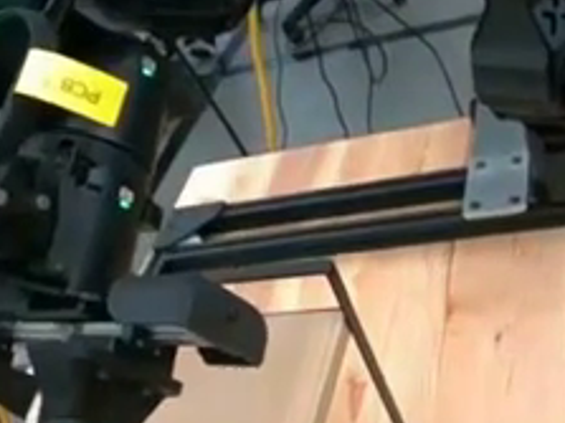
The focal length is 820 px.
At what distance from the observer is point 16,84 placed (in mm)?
301

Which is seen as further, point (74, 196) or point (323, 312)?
point (323, 312)

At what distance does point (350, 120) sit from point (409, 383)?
1.942m

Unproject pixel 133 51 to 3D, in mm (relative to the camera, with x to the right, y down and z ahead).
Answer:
(-61, -64, 347)

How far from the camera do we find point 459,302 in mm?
619

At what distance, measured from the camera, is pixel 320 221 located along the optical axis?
0.755 metres

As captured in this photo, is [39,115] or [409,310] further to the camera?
[409,310]

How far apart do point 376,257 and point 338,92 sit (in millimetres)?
1973

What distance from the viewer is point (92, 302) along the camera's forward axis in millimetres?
304

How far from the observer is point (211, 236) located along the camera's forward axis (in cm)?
78.9

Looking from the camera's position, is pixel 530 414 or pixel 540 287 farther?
pixel 540 287

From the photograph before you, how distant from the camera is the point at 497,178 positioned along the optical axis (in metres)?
0.685

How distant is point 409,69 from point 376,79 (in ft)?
0.352

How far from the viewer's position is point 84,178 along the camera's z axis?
31.3 centimetres

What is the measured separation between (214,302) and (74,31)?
5.27 inches

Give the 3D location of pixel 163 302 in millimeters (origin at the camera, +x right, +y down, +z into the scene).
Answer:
(-39, 30, 268)

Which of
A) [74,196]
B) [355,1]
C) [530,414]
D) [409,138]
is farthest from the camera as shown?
[355,1]

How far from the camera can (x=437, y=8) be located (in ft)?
9.451

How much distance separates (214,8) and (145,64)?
3.7cm

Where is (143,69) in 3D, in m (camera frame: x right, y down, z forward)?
(-0.057, -0.057, 0.346)

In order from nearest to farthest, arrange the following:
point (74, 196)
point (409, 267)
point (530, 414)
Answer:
point (74, 196)
point (530, 414)
point (409, 267)

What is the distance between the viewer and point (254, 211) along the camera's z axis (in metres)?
0.790

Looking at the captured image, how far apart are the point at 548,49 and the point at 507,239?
6.61 inches
